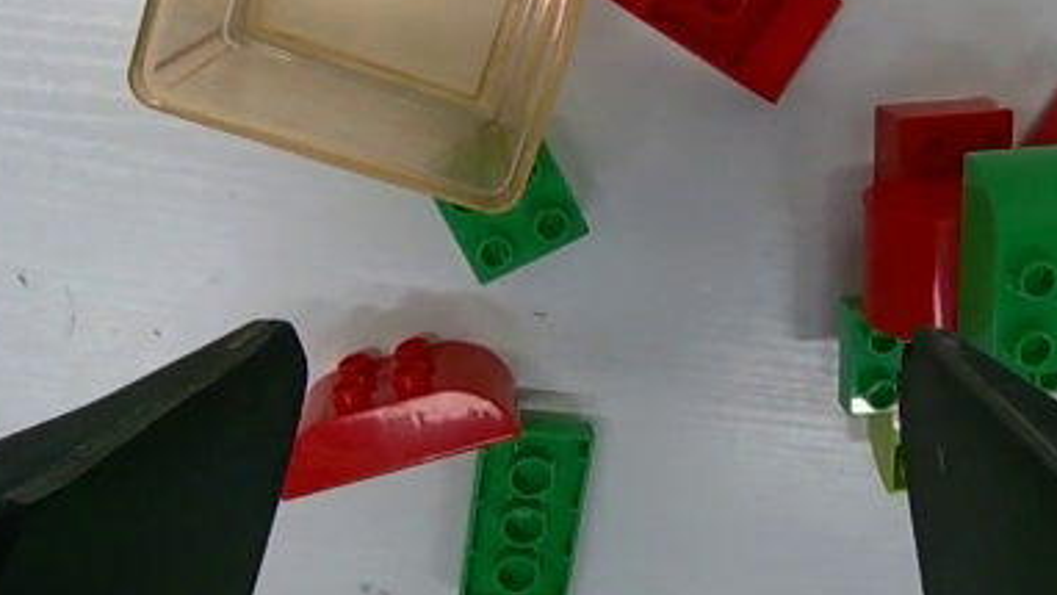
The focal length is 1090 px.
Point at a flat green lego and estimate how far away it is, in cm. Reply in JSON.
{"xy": [527, 513], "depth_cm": 31.2}
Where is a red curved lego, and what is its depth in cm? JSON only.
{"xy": [405, 402], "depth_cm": 27.4}
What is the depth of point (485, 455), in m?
0.30
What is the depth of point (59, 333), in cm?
28.8
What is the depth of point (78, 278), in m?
0.28
